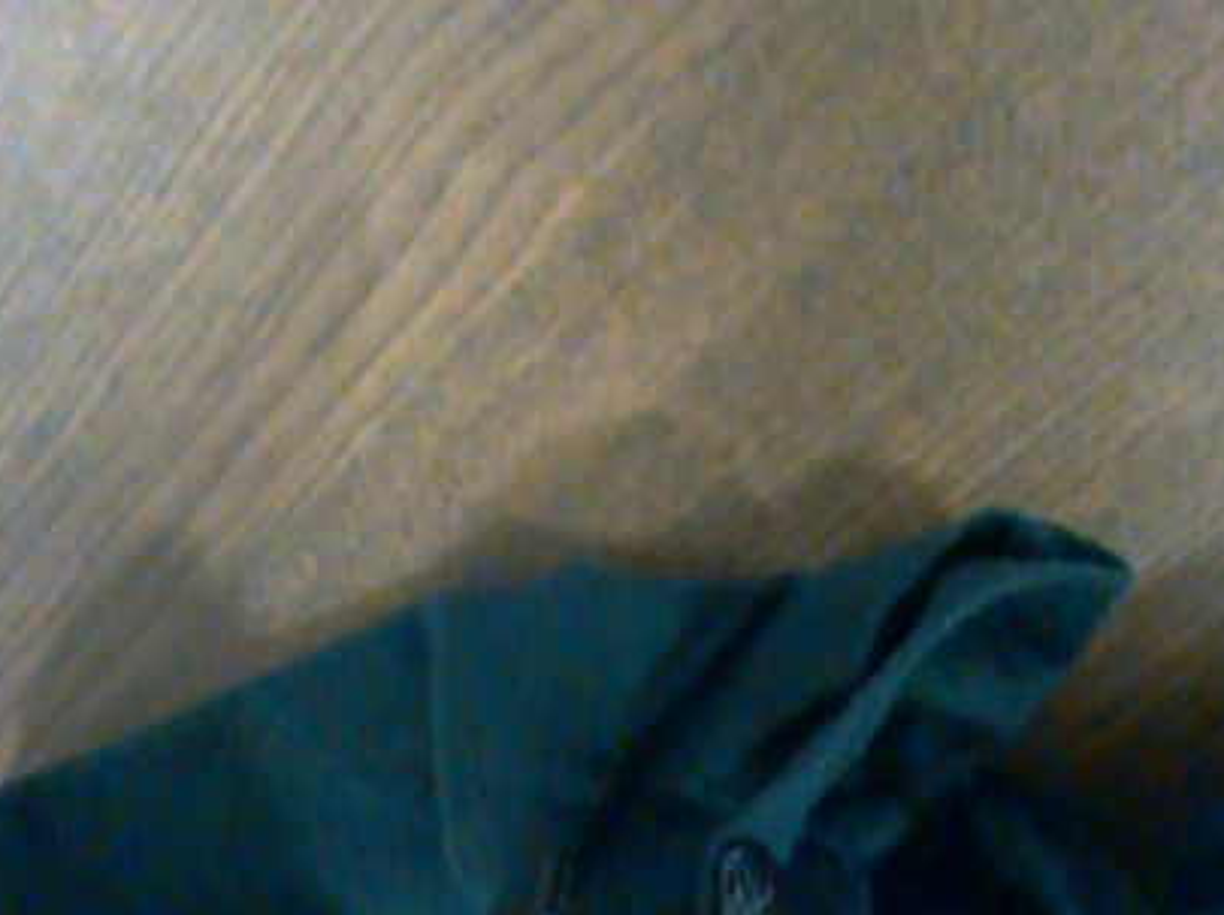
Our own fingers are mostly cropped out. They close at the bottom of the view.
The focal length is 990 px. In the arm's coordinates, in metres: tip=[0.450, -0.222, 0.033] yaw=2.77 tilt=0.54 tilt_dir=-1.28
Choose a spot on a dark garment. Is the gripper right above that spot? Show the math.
Dark garment: at (194, 907)
Going straight down, the gripper lands at: (707, 833)
Error right in the picture: about -0.074 m
Error up in the picture: about -0.019 m
Picture right, in the arm's axes = (cos(yaw), sin(yaw)) = (cos(2.77), sin(2.77)) = (-0.932, 0.363)
Picture up, in the arm's axes = (-sin(yaw), cos(yaw)) = (-0.363, -0.932)
Move = error right * picture right + error up * picture up = -0.074 * (-0.932, 0.363) + (-0.019) * (-0.363, -0.932) = (0.076, -0.009) m
Target = tip + move = (0.450, -0.222) + (0.076, -0.009) = (0.526, -0.231) m
Length of the move = sqrt(0.076^2 + (-0.009)^2) = 0.077 m
Lined up (within 0.02 m)? 0.077 >= 0.02, so no
